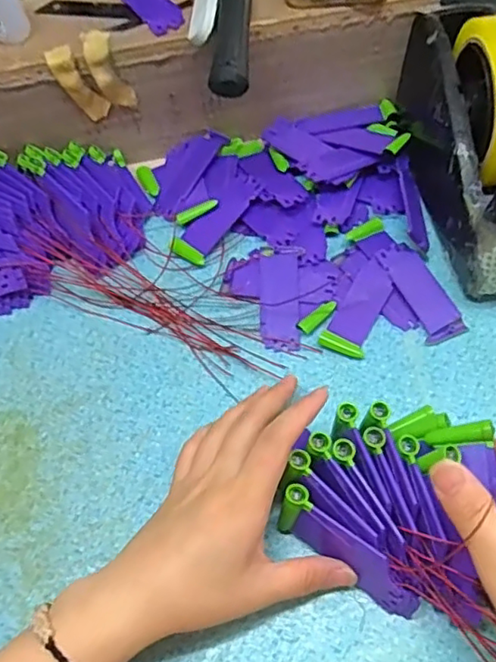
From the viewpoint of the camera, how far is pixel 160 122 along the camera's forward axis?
494 mm

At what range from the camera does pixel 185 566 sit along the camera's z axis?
286 millimetres

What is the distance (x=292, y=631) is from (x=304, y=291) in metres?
0.219

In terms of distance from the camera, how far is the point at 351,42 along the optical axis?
467 mm

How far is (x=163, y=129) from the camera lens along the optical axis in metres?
0.499

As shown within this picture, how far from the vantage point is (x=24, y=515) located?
0.363 m

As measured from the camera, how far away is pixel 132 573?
28.7 centimetres

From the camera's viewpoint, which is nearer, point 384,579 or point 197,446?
point 384,579

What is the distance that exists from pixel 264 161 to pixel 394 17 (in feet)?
0.442

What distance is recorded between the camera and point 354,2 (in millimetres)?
445

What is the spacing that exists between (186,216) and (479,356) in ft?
0.765

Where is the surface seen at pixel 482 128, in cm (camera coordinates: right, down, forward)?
(15.0, -12.7, 39.1)

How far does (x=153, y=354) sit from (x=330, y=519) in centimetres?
17.3

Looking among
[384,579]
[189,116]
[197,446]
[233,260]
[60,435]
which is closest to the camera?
[384,579]

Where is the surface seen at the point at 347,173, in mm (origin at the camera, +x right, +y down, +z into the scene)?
(75, -114, 458)

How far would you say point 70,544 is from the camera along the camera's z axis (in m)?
0.350

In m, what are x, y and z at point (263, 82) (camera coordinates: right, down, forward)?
(0.013, -0.178, 0.472)

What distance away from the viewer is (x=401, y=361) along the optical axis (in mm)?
390

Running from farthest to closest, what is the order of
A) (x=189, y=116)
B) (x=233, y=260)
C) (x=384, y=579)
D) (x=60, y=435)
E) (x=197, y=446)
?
(x=189, y=116)
(x=233, y=260)
(x=60, y=435)
(x=197, y=446)
(x=384, y=579)

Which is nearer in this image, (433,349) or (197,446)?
(197,446)

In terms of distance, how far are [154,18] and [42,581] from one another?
37.1cm

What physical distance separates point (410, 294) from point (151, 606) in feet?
0.847

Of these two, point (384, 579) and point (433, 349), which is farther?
point (433, 349)
